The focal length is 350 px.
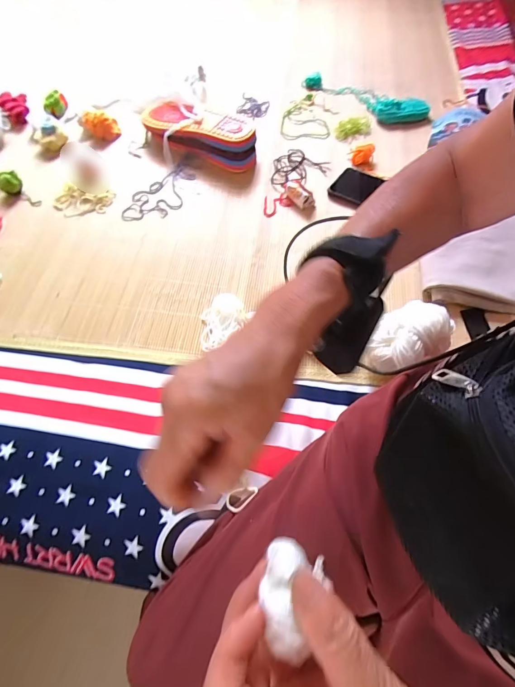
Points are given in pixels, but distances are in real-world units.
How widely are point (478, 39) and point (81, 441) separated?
4.078ft

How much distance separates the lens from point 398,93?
930 mm

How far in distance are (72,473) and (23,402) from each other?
13.0 cm

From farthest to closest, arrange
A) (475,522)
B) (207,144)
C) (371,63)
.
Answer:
(371,63) > (207,144) > (475,522)

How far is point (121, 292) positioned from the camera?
1.866 ft

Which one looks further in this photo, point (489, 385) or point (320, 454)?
point (320, 454)

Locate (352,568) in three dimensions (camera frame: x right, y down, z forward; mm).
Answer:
(81, 191, 302)

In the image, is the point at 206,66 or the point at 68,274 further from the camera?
the point at 206,66

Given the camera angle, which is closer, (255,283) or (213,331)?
(213,331)

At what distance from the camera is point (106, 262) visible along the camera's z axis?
0.604m

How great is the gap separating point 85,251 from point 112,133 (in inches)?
12.46

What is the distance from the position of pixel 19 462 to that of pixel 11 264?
0.350m

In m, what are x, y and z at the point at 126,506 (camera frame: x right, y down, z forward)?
(-0.152, 0.189, 0.411)

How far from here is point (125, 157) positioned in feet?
2.371

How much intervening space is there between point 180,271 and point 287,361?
1.409 feet

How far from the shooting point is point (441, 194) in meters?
0.265

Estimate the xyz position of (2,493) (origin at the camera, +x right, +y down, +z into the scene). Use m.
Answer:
(-0.302, 0.178, 0.420)

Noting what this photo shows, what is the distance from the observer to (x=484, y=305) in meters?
0.508

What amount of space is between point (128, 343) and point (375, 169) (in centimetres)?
55.4

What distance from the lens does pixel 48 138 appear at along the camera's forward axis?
28.75 inches

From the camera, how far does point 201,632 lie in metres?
0.309

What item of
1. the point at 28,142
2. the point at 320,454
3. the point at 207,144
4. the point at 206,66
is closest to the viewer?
the point at 320,454

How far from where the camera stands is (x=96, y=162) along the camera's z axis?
2.304 ft
